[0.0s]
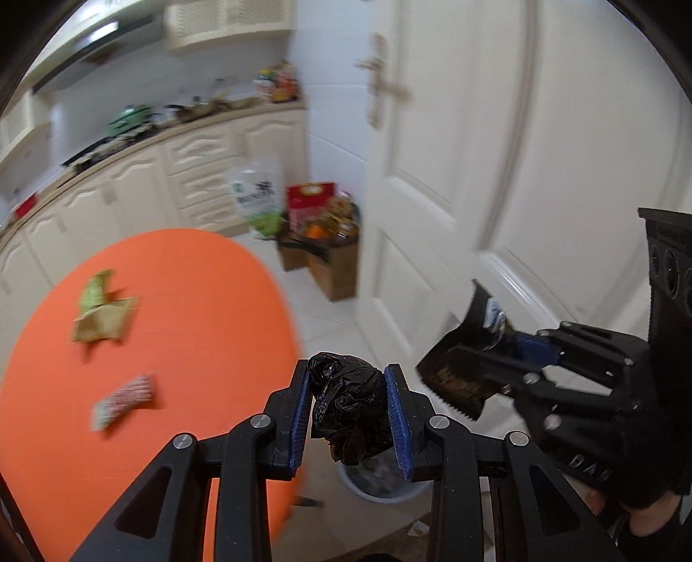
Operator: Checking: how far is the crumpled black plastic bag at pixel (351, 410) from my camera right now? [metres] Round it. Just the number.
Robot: 0.11
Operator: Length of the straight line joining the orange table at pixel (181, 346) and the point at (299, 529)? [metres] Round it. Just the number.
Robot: 0.76
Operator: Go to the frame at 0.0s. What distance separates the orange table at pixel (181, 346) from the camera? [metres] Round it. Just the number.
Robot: 0.25
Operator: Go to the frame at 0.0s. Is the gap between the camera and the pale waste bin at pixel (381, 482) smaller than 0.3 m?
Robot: no
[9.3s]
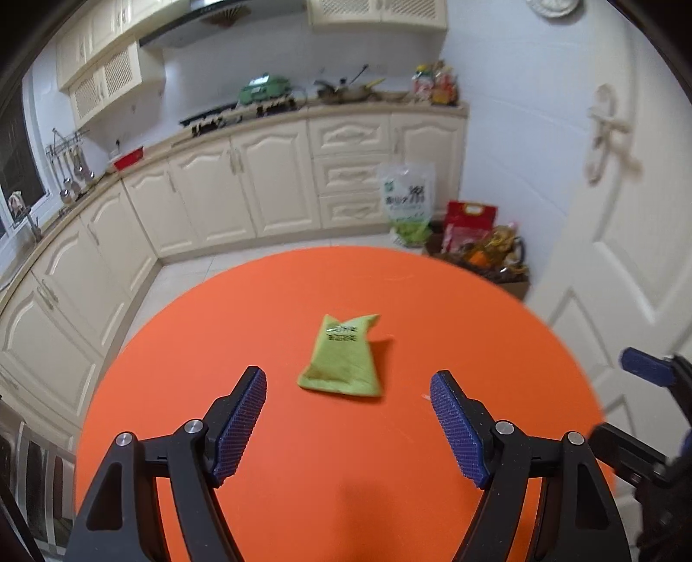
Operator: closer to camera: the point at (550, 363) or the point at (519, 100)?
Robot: point at (550, 363)
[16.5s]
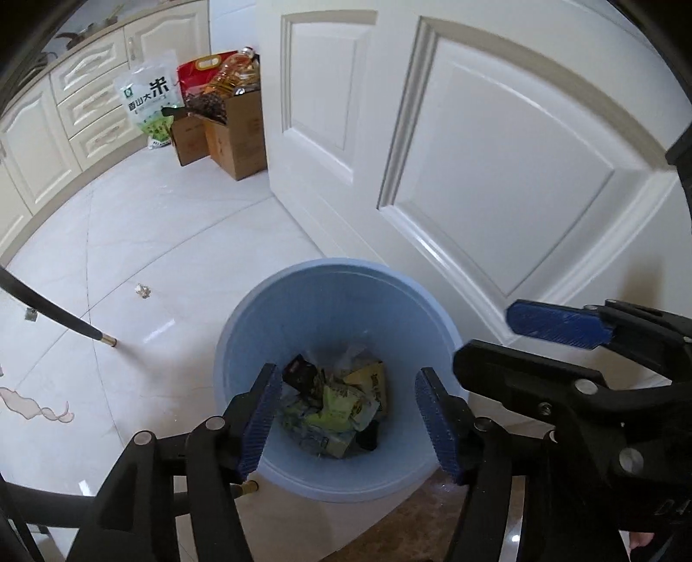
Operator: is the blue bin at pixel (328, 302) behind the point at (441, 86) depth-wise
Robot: yes
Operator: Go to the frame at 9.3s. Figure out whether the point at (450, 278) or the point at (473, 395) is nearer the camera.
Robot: point at (473, 395)
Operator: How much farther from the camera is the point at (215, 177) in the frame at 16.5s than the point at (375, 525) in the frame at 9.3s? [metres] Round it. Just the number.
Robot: 0.55
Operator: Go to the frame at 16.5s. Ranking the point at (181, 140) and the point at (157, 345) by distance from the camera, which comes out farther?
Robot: point at (181, 140)
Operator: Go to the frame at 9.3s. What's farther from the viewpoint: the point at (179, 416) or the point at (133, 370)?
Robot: point at (133, 370)
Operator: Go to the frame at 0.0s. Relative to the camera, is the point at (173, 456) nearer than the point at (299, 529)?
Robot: yes
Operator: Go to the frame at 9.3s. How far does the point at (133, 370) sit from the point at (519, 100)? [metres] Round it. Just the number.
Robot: 1.33
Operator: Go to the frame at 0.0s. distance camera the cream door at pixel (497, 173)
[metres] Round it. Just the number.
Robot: 0.33
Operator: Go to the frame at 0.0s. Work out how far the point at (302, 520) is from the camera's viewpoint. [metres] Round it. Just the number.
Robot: 0.66
